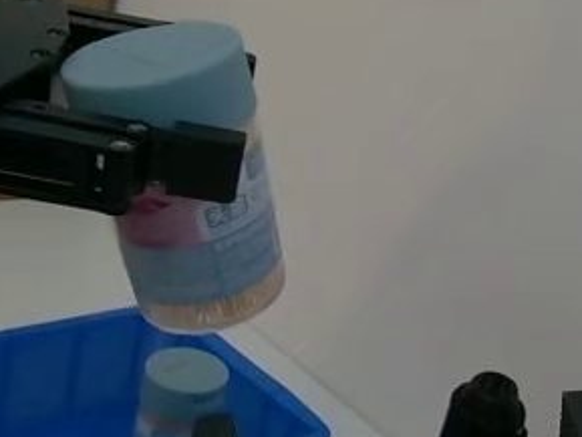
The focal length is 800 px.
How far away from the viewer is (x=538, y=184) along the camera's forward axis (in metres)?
0.493

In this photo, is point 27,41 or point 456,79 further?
point 456,79

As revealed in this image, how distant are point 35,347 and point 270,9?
337 millimetres

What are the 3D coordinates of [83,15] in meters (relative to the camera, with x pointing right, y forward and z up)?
(-0.065, 0.256, 0.065)

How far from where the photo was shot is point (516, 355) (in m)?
0.514

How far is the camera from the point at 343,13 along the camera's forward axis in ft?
2.011

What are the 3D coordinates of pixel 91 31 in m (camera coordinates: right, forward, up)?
(-0.060, 0.248, 0.058)

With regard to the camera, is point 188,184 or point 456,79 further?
point 456,79

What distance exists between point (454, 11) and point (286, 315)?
0.296m

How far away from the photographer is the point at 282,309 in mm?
691

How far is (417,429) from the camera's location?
1.913 feet

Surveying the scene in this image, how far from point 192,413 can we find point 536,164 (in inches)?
10.20

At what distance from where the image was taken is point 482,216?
0.528 m

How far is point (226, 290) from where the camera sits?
23.3cm

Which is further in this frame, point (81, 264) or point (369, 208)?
point (81, 264)

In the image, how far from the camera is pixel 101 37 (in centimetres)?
25.0

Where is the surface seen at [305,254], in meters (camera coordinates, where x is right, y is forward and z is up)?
(0.013, 0.667, -0.030)

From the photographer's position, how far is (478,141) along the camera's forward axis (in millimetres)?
527

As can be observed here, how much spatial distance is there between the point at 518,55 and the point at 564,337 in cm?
18.2

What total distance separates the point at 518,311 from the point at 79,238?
47.6 cm

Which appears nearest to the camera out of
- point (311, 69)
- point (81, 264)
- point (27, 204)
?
point (311, 69)

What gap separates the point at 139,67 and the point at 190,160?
1.21 inches

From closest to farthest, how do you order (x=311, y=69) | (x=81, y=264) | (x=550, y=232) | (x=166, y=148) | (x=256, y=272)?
(x=166, y=148) → (x=256, y=272) → (x=550, y=232) → (x=311, y=69) → (x=81, y=264)
